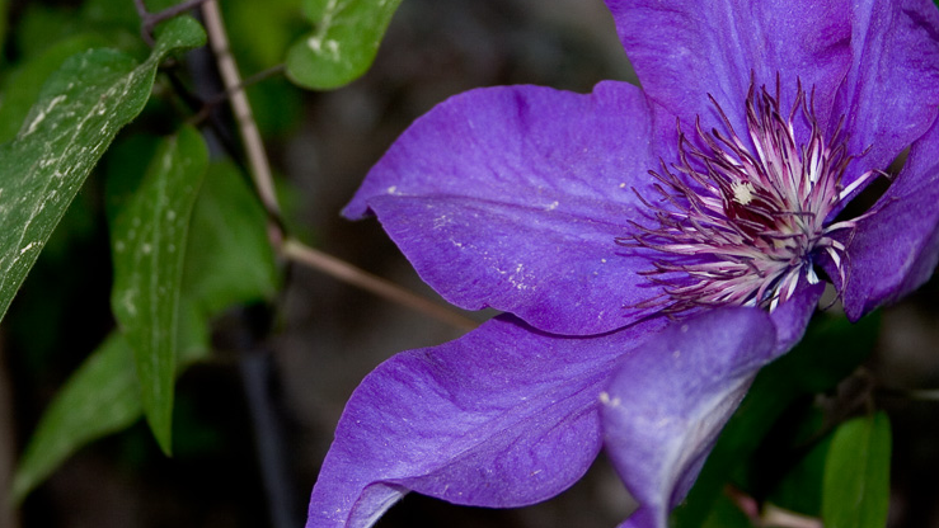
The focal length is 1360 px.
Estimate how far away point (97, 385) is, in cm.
30.8
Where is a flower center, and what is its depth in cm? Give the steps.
Position in the image: (746, 210)
Edge pixels: (655, 298), (837, 133)
Size in the image = sqrt((837 - 655)^2 + (298 - 133)^2) = 246 px
Physical size: about 3.8 cm
Distance = focal length * physical size / size in the image = 1360 * 3.8 / 246 = 21.0 cm
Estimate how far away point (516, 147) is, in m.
0.211
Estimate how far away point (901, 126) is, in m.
0.193
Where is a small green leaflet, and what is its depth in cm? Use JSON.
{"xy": [43, 182], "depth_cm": 20.1}
